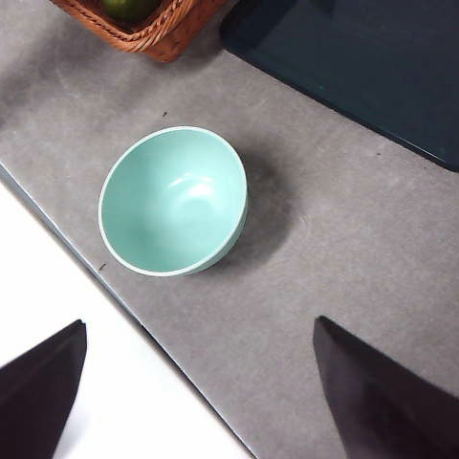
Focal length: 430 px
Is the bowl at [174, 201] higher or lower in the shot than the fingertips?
higher
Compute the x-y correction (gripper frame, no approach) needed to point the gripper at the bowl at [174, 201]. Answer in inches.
0.9 inches to the left; 1.7 inches down
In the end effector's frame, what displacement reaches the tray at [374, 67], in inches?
5.6 inches to the right; 2.6 inches up; 10.7 inches forward
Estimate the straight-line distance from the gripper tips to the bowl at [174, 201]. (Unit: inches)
approximately 10.3 inches
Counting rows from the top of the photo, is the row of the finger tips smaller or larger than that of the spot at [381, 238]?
larger
